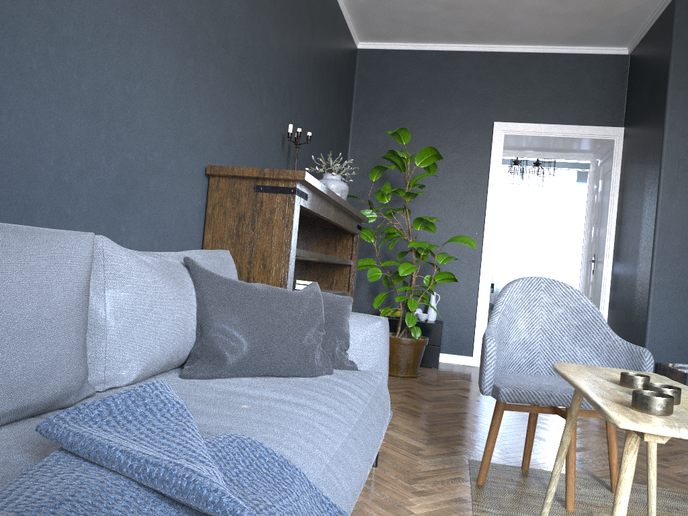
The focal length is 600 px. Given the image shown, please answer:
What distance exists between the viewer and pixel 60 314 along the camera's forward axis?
1155 millimetres

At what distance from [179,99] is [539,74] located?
13.6 ft

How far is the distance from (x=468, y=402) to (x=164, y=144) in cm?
252

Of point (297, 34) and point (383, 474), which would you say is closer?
point (383, 474)

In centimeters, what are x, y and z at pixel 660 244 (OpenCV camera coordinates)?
(225, -16, 423)

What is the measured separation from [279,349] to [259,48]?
2.03 m

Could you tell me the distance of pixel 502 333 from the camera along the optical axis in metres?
2.38

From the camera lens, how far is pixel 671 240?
4.22m

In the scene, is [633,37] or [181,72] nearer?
[181,72]

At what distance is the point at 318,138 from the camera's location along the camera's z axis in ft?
15.2

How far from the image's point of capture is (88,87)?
1794 mm

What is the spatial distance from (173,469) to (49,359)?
501 millimetres

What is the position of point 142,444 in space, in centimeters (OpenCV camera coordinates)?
(-29, 26, 86)

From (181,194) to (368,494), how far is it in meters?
1.38

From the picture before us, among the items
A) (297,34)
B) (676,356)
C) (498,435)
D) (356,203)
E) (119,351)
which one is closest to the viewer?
(119,351)

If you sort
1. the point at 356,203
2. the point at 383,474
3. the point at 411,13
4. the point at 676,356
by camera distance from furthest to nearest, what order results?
the point at 356,203, the point at 411,13, the point at 676,356, the point at 383,474

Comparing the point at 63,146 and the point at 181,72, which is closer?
the point at 63,146

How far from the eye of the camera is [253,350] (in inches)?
66.2

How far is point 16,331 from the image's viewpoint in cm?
103

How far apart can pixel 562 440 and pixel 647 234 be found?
10.7ft

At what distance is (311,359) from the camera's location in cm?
183

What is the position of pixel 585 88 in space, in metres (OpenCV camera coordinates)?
(2.20, -1.64, 5.44)

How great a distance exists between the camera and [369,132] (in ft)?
19.0
